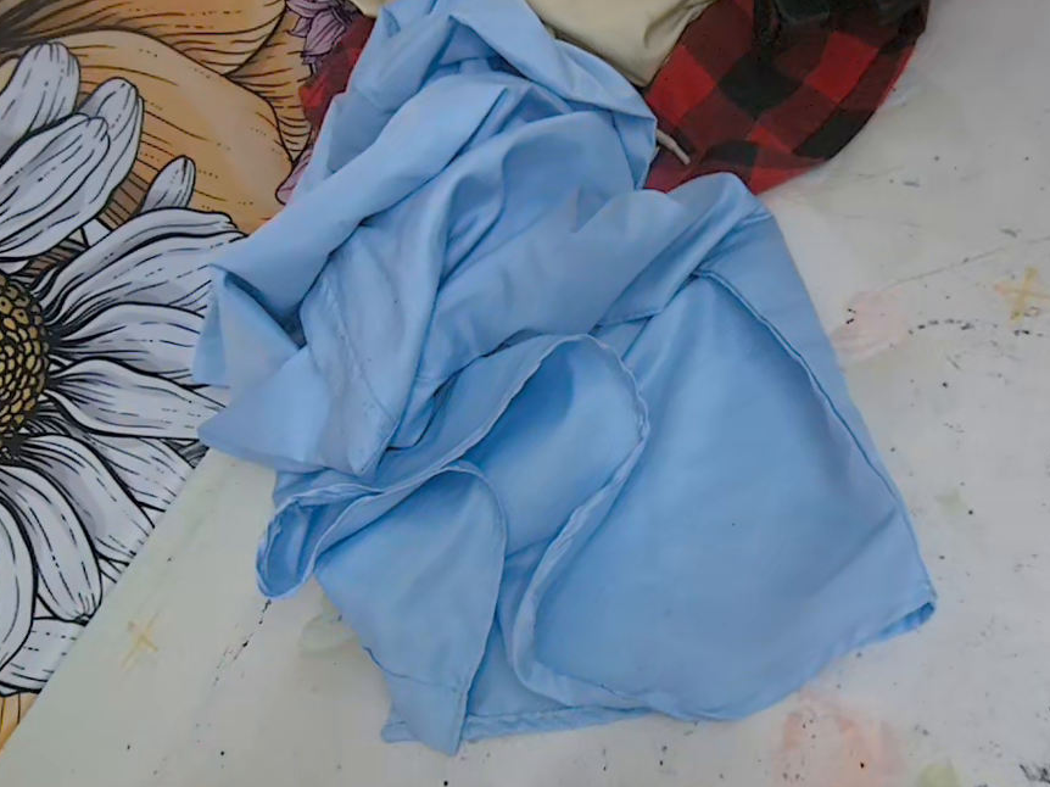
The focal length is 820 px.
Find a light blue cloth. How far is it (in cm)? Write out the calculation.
Position in the image: (518, 353)
Endpoints: (360, 57), (655, 709)
Apparent size = √((655 − 360)² + (709 − 57)²) = 716 px
Physical size ≈ 31.4 cm
Depth = focal length × physical size / apparent size = 820 × 31.4 / 716 = 36.0 cm
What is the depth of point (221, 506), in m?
0.497
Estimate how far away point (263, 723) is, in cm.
40.6
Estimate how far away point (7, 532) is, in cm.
47.2
